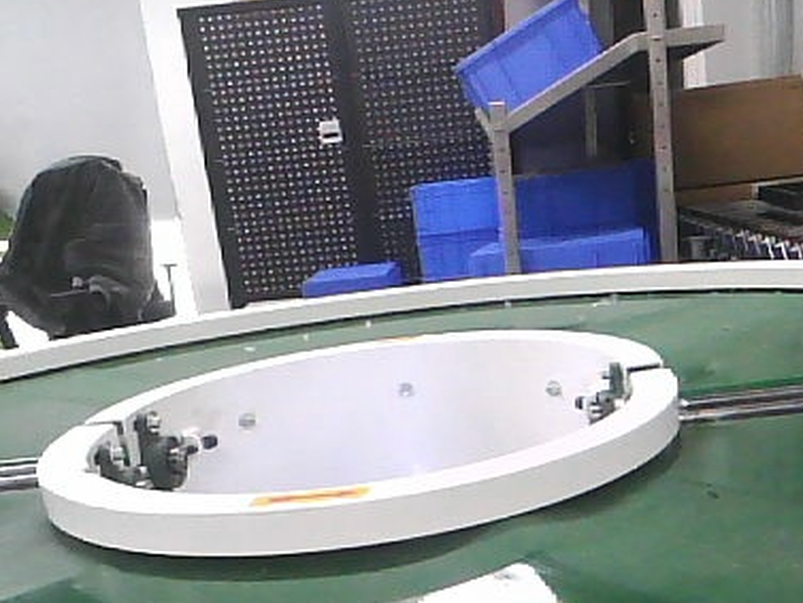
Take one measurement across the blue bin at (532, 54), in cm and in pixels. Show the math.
True size ~ 36.8 cm
Edges: (467, 96), (589, 19)
Apparent size = sqrt((589 - 467)**2 + (96 - 19)**2) = 144 px
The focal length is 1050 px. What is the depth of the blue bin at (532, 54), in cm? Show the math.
Depth = focal length * true size / apparent size = 1050 * 36.8 / 144 = 268.3 cm
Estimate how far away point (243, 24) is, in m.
4.461
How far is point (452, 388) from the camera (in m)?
1.302
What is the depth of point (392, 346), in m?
1.305
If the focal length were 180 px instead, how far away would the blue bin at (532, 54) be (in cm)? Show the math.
Depth = focal length * true size / apparent size = 180 * 36.8 / 144 = 46.0 cm
